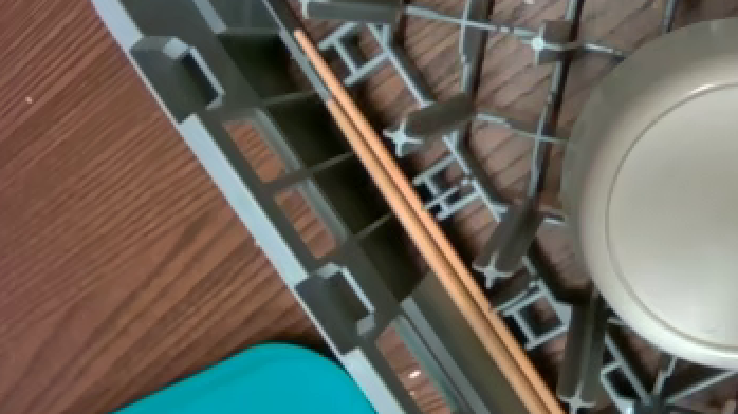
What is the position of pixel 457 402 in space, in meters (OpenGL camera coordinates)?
(0.035, -0.077, -0.267)

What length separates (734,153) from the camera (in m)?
0.182

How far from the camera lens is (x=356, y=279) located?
0.848 ft

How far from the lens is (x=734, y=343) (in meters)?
0.195

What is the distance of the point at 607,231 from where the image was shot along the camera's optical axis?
0.201 m

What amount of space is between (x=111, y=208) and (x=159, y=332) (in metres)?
0.073

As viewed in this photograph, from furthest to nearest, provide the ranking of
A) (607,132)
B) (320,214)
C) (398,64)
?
1. (398,64)
2. (320,214)
3. (607,132)

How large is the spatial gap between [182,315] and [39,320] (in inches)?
3.85

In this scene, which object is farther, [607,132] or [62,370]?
[62,370]

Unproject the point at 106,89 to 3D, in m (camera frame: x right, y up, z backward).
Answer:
(-0.131, 0.059, -0.377)

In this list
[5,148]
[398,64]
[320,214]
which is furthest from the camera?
[5,148]

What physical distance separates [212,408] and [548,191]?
228 mm

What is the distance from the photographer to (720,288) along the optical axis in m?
0.192

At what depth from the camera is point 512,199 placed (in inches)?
11.89

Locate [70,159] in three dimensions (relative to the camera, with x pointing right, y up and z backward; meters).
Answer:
(-0.156, 0.025, -0.396)

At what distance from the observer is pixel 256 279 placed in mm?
371

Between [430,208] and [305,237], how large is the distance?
2.46 inches

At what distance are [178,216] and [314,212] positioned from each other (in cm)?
12.6

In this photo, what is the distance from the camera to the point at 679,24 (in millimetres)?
260

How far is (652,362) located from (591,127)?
133 millimetres

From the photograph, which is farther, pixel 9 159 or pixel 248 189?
pixel 9 159

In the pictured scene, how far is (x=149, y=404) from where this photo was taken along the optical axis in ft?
1.319
